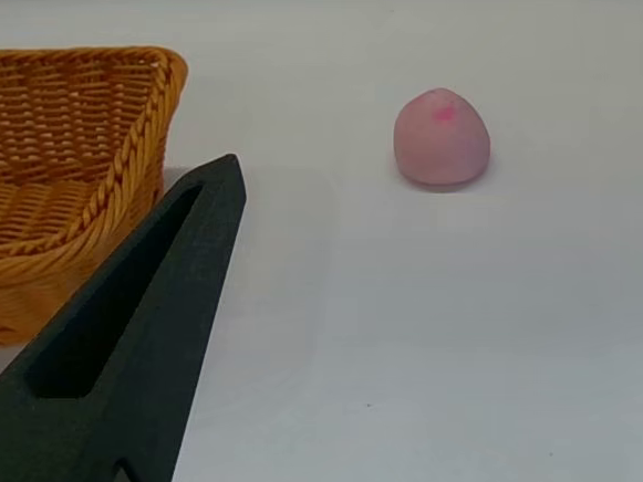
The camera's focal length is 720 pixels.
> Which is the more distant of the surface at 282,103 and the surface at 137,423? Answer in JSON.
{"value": "surface at 282,103"}
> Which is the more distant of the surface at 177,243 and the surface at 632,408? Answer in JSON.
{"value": "surface at 632,408"}
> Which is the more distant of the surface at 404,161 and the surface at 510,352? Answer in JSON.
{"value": "surface at 404,161"}
